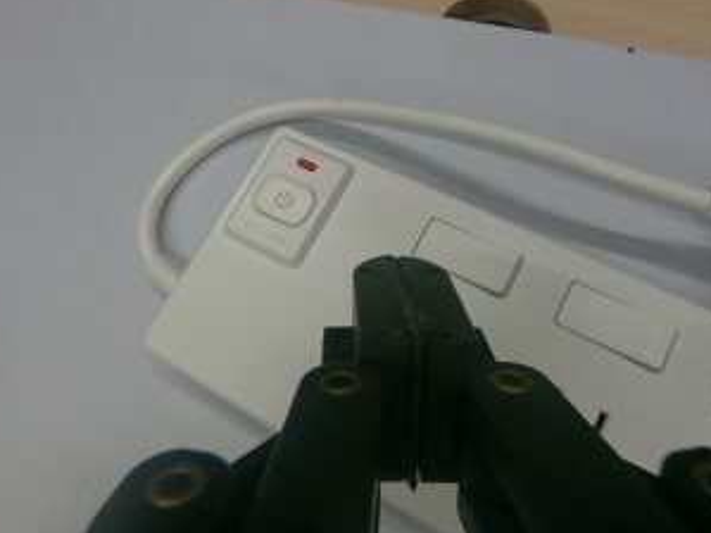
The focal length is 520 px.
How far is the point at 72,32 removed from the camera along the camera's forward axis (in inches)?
9.23

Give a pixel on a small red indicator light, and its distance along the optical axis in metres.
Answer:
(307, 165), 0.166 metres

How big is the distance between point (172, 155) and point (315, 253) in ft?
0.286

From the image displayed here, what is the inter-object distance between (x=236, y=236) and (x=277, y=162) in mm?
27

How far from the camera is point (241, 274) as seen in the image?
160mm

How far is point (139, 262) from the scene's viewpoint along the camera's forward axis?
193 mm

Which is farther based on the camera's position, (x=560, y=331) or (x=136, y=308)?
(x=136, y=308)

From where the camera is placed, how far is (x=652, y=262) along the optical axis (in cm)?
16.7

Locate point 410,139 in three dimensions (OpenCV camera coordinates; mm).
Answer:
(20, -48, 193)

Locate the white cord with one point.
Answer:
(419, 117)

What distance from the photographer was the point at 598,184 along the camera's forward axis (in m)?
0.178

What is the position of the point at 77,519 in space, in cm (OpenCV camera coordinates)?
(-9.2, 8.3, 16.8)

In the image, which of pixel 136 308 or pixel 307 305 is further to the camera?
pixel 136 308

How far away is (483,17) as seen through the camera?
23.7 centimetres

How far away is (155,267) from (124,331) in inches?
1.07

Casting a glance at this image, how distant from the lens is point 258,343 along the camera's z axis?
6.01 inches

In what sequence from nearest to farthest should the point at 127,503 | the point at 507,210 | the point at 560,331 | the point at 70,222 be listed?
the point at 127,503, the point at 560,331, the point at 507,210, the point at 70,222

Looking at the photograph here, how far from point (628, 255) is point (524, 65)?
0.081 meters

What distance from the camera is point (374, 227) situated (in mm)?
158
